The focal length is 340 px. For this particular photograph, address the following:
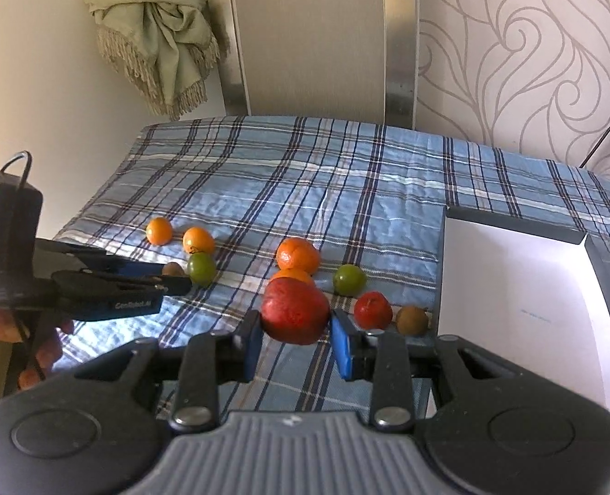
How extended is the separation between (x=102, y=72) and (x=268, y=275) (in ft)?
1.715

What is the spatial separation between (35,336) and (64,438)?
190 millimetres

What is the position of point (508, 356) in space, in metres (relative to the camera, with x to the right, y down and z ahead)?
(0.161, 0.087, 0.226)

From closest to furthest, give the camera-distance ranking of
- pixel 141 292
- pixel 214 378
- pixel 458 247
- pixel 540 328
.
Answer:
pixel 214 378 < pixel 141 292 < pixel 540 328 < pixel 458 247

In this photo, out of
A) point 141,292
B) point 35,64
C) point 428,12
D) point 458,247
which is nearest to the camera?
point 141,292

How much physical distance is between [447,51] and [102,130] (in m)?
0.666

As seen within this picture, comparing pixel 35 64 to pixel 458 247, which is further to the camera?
pixel 35 64

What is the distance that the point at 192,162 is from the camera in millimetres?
513

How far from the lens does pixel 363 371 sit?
0.311 ft

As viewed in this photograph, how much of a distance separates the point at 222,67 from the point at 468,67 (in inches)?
19.10

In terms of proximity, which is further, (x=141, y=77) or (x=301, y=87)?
(x=301, y=87)

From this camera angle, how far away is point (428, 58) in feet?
1.745

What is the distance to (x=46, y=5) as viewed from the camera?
33.5cm

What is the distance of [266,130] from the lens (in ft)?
1.719

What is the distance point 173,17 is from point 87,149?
0.293 m

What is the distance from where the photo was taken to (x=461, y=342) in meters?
0.085

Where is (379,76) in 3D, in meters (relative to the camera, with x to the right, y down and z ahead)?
(0.136, -0.303, 0.544)

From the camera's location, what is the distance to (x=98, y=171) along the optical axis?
1.828 ft

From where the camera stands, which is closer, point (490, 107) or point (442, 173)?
point (442, 173)

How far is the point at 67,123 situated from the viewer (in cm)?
46.7

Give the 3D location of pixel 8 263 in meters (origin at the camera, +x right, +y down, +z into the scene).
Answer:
(-0.176, 0.012, 0.145)

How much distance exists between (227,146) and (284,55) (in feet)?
0.732

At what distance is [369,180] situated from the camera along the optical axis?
436 millimetres
